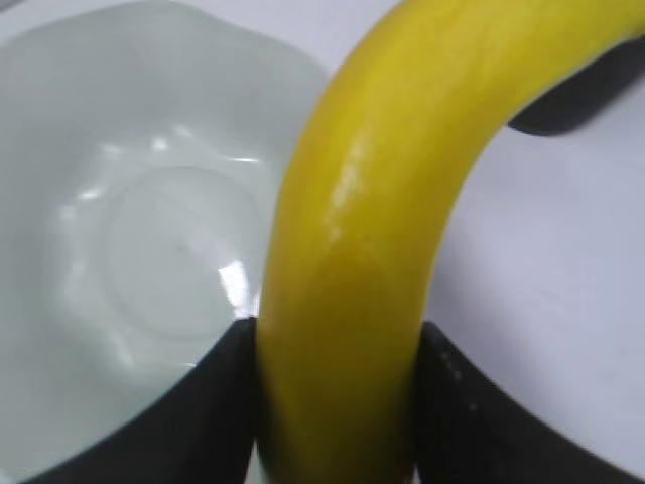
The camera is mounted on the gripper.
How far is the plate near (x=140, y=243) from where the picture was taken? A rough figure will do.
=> roughly 10 inches
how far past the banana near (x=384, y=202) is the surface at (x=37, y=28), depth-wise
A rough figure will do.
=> roughly 8 inches
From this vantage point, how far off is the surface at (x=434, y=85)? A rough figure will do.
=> roughly 3 inches
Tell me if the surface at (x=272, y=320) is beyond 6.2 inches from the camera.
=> no
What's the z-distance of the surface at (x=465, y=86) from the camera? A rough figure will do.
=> roughly 3 inches
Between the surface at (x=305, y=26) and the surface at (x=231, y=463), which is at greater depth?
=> the surface at (x=305, y=26)
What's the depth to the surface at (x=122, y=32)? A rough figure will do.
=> roughly 11 inches
